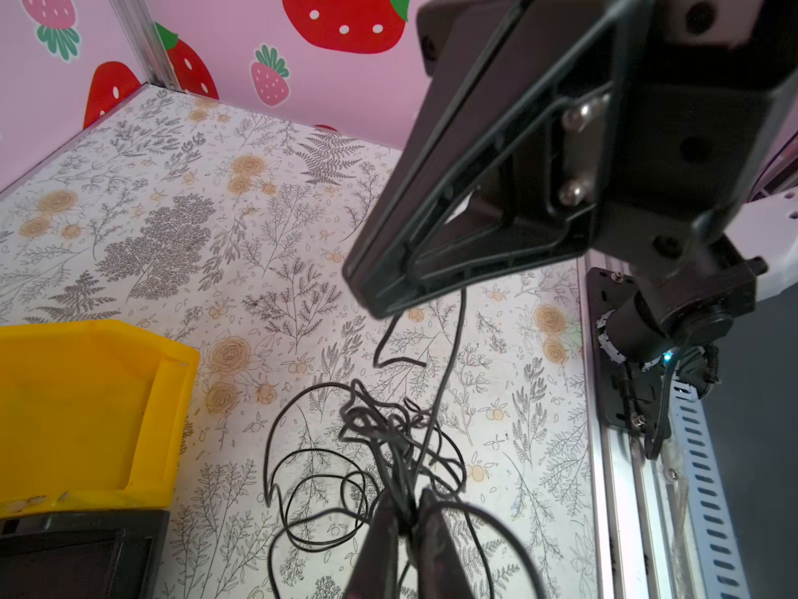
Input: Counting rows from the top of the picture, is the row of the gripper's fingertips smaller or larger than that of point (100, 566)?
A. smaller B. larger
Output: A. smaller
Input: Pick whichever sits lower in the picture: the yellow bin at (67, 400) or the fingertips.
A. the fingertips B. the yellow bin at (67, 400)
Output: A. the fingertips
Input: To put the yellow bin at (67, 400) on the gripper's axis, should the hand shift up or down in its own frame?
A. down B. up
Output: A. down
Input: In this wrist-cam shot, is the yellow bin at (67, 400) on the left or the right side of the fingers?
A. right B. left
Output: B. left
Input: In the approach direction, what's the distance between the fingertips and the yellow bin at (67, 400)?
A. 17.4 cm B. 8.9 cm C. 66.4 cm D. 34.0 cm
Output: A. 17.4 cm
